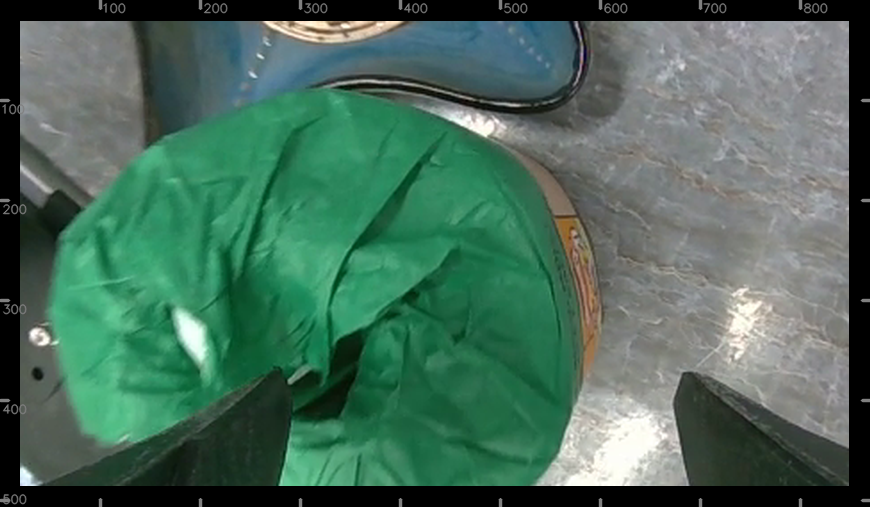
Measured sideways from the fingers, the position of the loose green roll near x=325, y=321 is 1.2 inches left.
